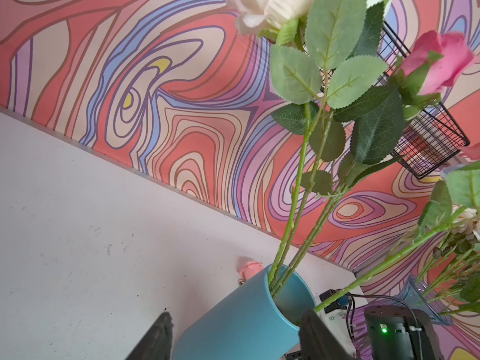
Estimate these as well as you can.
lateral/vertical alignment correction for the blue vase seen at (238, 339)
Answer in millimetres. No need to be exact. right by 5, down by 144
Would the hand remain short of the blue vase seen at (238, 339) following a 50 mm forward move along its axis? yes
